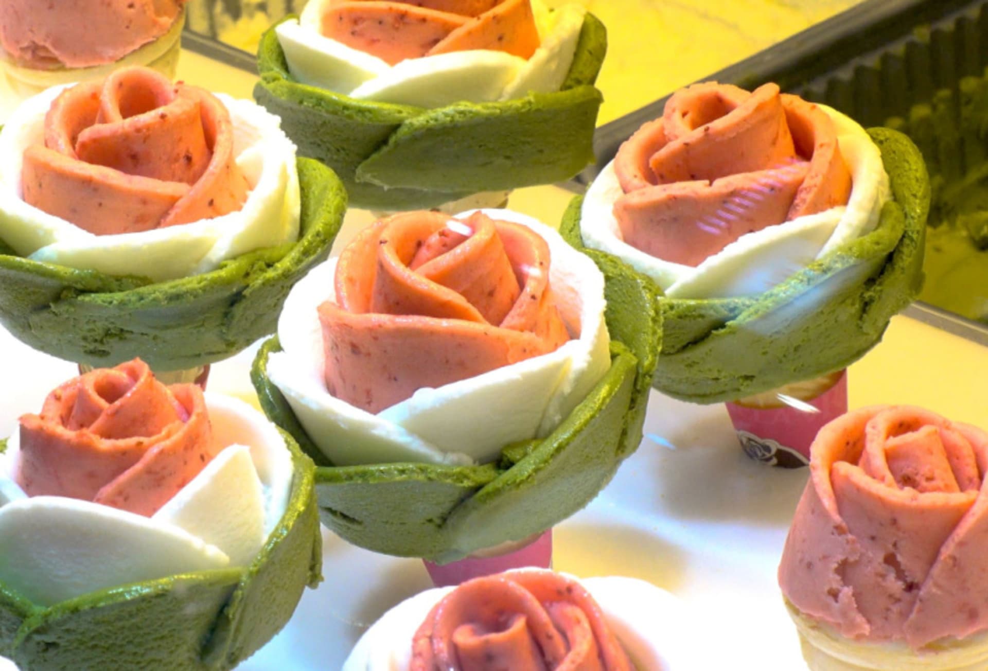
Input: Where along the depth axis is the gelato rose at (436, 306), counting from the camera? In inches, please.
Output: Approx. 19.3 in.
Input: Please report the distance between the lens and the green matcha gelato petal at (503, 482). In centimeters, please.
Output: Approx. 49.3 cm.
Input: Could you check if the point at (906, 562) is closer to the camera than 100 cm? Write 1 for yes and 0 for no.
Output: 1
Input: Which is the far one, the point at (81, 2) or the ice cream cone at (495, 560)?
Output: The point at (81, 2).
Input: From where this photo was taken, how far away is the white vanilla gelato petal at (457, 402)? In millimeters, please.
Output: Approx. 488 mm.
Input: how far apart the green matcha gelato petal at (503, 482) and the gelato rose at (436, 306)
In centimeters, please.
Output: Approx. 4.3 cm.
